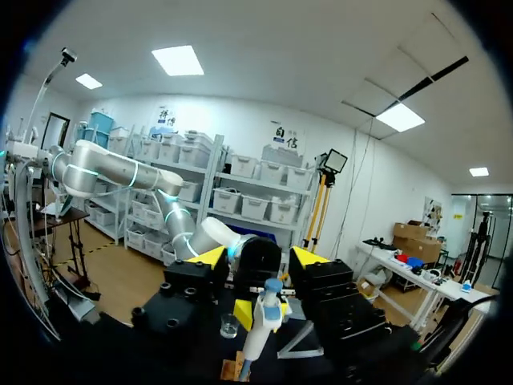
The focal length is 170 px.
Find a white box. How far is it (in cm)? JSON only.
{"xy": [253, 206], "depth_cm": 178.1}
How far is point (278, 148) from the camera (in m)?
2.42
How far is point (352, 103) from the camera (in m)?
1.82
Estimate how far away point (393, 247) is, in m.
1.67
